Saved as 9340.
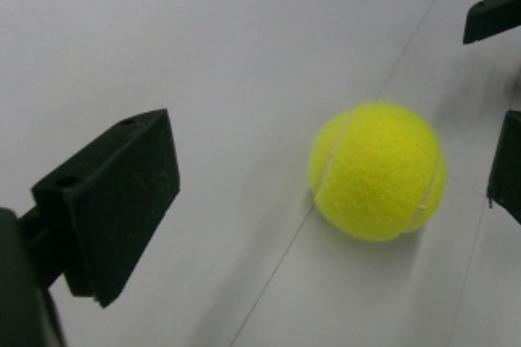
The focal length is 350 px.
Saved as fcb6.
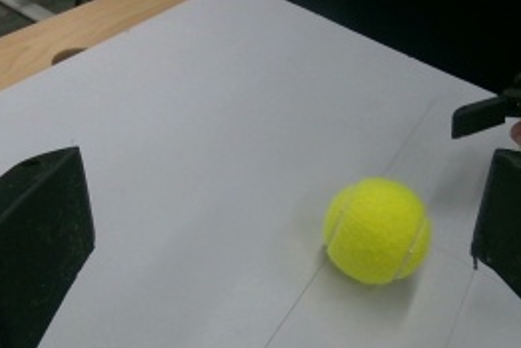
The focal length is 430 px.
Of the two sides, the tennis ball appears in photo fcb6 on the right.
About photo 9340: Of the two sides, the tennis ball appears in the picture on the right.
